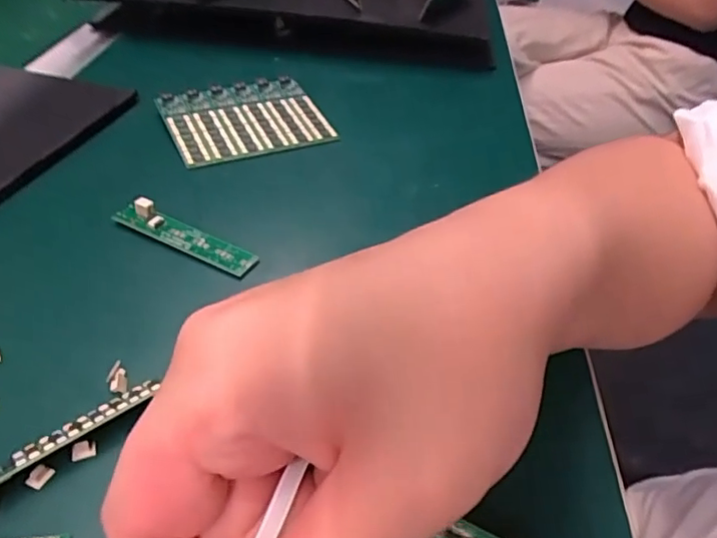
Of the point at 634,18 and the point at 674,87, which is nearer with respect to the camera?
the point at 674,87

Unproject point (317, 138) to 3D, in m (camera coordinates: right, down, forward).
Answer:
(-0.027, -0.087, 0.387)

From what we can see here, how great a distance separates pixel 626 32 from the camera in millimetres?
928

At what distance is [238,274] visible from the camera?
11.14 inches

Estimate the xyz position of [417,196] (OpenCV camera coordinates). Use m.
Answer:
(0.036, -0.044, 0.352)

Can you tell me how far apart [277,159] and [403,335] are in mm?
276

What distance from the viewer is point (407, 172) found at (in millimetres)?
369

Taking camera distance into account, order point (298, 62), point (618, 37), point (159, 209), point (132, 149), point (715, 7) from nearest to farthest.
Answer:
point (159, 209) < point (132, 149) < point (298, 62) < point (715, 7) < point (618, 37)

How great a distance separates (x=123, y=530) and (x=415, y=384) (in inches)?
2.47

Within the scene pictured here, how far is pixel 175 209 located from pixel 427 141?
0.569ft

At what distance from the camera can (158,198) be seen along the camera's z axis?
32.0 centimetres

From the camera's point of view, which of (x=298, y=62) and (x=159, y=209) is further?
(x=298, y=62)

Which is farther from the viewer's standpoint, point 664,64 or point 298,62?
point 664,64

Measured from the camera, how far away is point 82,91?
0.421 meters

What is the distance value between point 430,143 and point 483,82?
131 millimetres

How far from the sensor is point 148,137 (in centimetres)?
37.0

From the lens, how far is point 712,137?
24.8 centimetres

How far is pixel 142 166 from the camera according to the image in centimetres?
34.4

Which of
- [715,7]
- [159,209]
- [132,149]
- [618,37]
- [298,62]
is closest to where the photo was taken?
[159,209]

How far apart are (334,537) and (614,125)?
0.899 meters

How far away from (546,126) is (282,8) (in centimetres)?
57.0

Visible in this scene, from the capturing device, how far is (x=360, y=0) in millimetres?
499

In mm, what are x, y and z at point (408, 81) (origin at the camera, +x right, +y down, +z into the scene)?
(41, -154, 478)
